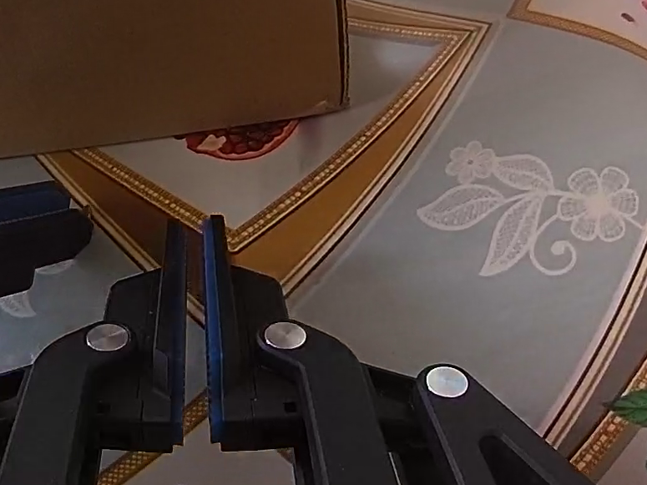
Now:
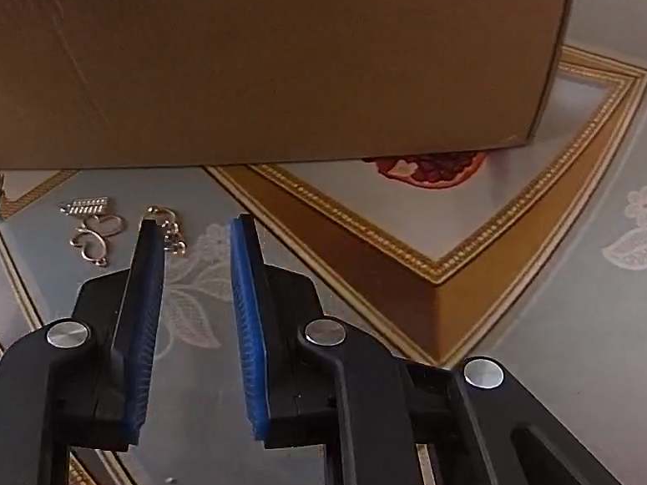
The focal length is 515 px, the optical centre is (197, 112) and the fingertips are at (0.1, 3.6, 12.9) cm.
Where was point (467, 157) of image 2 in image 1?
[279, 126]
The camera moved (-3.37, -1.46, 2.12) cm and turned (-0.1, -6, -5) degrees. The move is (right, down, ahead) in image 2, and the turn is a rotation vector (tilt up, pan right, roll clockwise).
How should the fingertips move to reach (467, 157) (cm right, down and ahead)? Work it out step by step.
In image 1: (279, 126)
Lens distortion: too large to triangulate
Depth by eye ~ 16.9 cm
Right of the camera ~ 9.9 cm
Down from the camera ~ 1.7 cm
From the fingertips = (right, down, depth) - fingertips = (9.9, 1.7, 16.9) - (0.1, 3.6, 12.9) = (9.8, -1.9, 4.0) cm
Would closing now pinch that exact spot? no
